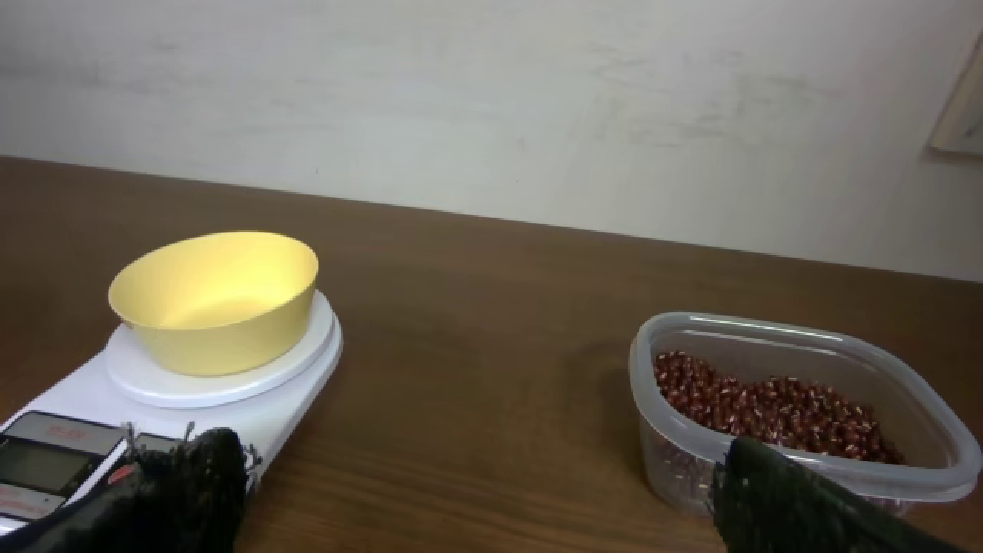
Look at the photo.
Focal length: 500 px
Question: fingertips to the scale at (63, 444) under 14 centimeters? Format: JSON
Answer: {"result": false}

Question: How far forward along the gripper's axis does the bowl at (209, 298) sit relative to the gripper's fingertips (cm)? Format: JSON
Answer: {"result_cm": 24.6}

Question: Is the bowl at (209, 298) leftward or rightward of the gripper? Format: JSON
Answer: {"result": "left"}

